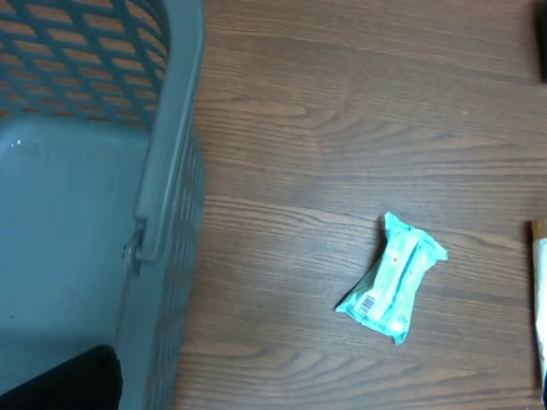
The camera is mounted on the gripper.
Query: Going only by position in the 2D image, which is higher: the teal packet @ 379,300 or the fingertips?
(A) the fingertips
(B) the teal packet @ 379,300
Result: (B) the teal packet @ 379,300
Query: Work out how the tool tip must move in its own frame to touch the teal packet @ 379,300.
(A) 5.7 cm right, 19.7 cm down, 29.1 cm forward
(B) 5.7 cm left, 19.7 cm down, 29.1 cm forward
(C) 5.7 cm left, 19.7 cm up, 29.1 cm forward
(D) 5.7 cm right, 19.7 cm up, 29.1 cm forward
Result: (A) 5.7 cm right, 19.7 cm down, 29.1 cm forward
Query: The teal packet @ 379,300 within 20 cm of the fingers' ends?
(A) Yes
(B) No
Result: (B) No
